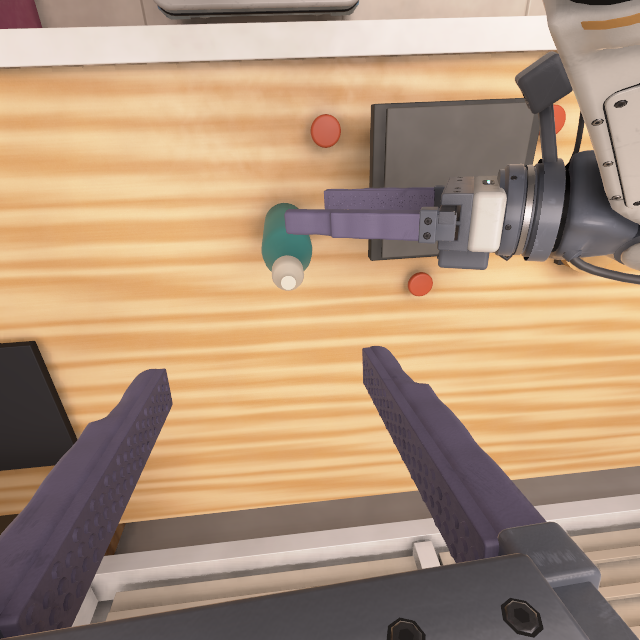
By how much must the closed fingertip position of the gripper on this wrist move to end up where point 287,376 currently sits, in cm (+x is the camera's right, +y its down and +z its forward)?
(-4.3, 8.9, 61.0)

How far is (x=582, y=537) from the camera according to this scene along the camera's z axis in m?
1.10

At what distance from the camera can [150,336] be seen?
70.7cm

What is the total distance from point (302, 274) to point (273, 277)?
0.093 ft

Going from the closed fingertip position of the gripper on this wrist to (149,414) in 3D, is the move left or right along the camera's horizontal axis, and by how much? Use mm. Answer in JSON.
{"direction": "left", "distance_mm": 37}

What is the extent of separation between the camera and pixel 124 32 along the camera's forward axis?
0.50 m

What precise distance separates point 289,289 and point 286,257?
0.04 m

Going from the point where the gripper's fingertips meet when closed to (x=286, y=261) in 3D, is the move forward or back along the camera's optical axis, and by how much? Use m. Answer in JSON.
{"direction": "forward", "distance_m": 0.211}

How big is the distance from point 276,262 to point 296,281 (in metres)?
0.03

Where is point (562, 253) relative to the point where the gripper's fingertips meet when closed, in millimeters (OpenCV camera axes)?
(187, -69, 101)

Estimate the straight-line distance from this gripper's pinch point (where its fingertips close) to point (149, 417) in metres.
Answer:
0.05

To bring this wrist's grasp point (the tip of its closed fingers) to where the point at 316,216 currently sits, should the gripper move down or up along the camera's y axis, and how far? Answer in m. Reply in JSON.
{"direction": "up", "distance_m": 0.097}

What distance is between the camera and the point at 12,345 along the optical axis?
672 mm

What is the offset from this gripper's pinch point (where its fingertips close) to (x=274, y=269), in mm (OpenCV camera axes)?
(-22, -72, 213)

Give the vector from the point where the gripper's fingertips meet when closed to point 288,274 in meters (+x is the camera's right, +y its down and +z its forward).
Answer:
(-0.008, -0.066, 0.202)

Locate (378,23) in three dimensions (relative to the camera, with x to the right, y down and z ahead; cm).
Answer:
(7.7, -39.2, 51.7)

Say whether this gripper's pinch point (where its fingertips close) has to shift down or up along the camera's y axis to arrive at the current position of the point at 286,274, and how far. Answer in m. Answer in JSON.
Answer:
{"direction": "up", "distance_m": 0.066}

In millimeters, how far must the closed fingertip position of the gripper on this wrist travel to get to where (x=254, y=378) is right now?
621

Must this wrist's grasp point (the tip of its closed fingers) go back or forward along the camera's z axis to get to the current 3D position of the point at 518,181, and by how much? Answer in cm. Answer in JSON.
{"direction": "forward", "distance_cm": 9.0}

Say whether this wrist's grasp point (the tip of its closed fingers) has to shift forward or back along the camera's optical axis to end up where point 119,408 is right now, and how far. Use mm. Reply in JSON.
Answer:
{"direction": "back", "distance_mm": 38}
